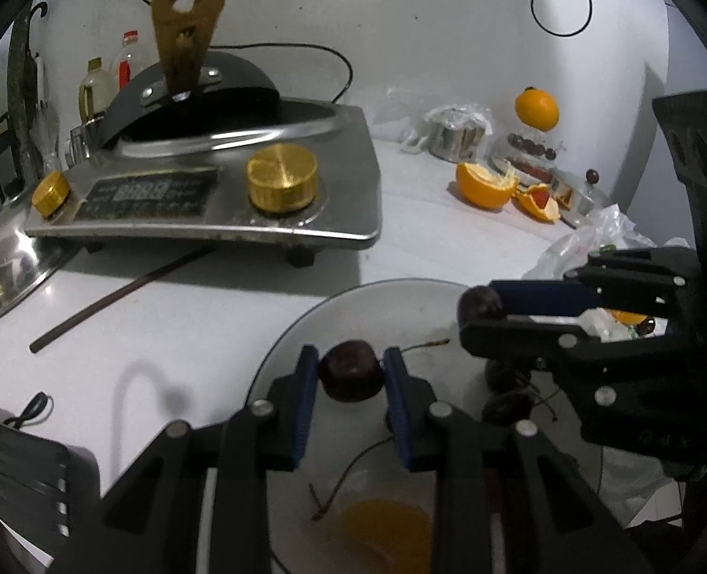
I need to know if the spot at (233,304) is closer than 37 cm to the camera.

yes

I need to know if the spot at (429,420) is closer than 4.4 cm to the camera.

no

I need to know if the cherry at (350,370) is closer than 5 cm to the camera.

no

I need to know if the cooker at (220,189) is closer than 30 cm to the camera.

yes

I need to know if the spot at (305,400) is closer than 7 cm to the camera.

no

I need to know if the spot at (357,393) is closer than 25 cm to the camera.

yes

